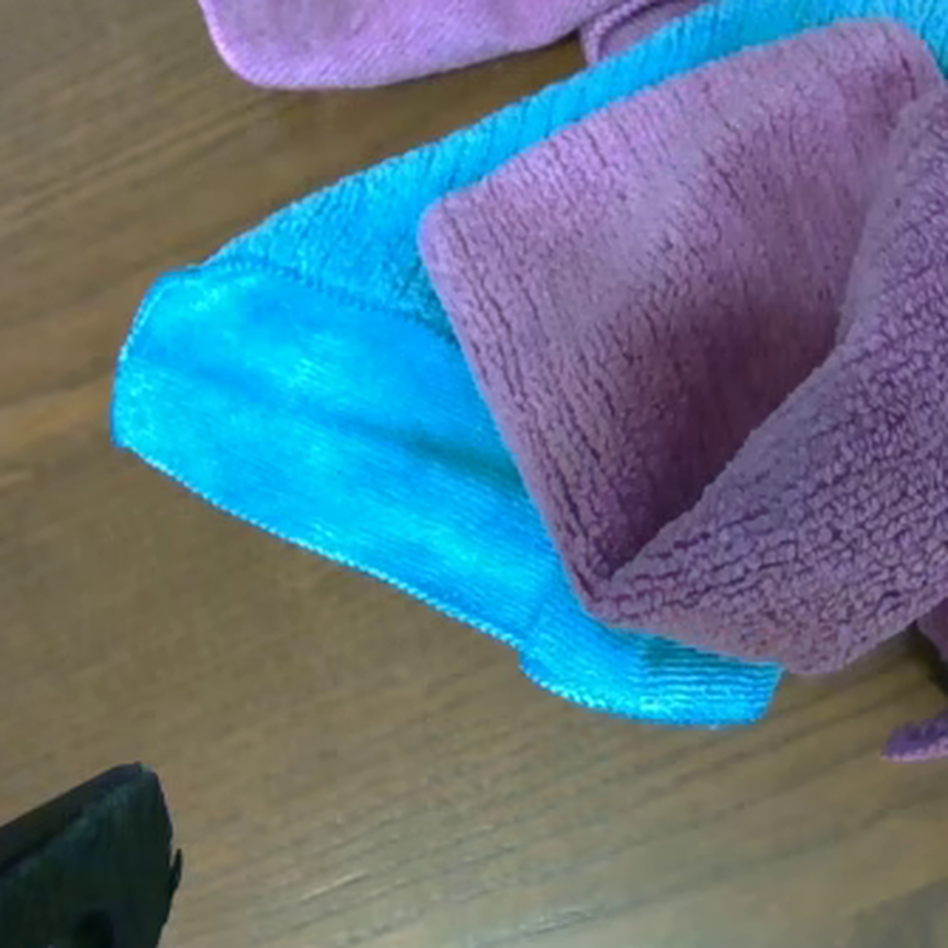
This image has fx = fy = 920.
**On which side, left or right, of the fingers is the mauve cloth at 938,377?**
right

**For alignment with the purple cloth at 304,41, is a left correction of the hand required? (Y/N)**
Y

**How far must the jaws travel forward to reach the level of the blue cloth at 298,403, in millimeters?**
158 millimeters

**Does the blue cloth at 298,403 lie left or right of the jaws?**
left

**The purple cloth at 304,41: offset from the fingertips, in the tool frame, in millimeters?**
left by 83 millimeters, up by 82 millimeters, forward by 208 millimeters

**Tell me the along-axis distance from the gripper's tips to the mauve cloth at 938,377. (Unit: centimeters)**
6.8 centimeters

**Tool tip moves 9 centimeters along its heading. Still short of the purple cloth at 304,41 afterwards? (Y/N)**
Y

